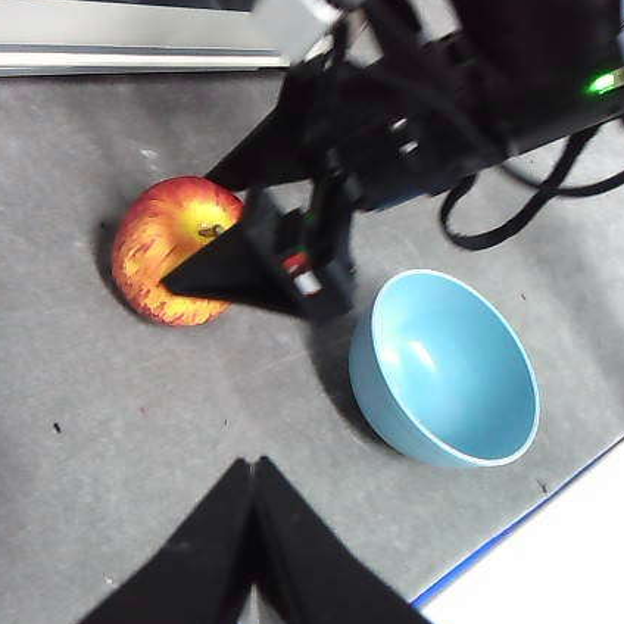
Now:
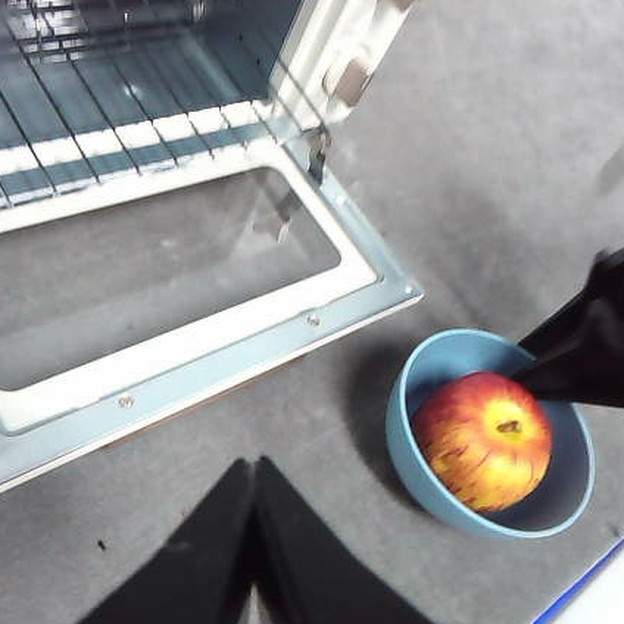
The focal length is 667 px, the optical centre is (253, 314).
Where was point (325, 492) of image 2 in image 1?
[283, 411]
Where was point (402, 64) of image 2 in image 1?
hidden
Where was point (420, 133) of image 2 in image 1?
hidden
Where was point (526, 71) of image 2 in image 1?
hidden
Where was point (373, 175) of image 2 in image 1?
hidden
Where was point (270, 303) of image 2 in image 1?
hidden
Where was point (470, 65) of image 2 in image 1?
hidden
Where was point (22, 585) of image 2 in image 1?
out of view
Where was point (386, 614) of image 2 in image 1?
on the gripper
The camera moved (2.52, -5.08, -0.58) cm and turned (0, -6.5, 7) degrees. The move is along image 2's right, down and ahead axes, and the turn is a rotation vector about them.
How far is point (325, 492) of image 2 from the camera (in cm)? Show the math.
Same point in image 1: (283, 411)
Lens distortion: small
With the camera's turn undone = (283, 411) rotated by (0, 6.5, -7) degrees = (371, 403)
Shift in y = 403 - 492 = -89 px
Pixels from centre = 403 - 314 = 89 px
Depth = (focal length × move down - pixels from centre × move ahead) / shift = (667 × (-5.08) - 89 × (-0.58)) / (-89) = (-3388.36 - (-51.62)) / (-89) = -3336.74 / (-89) = 37.5 cm
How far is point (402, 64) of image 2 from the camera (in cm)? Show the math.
Same point in image 1: hidden, so can't triangulate
Estimated depth ≈ 64.1 cm
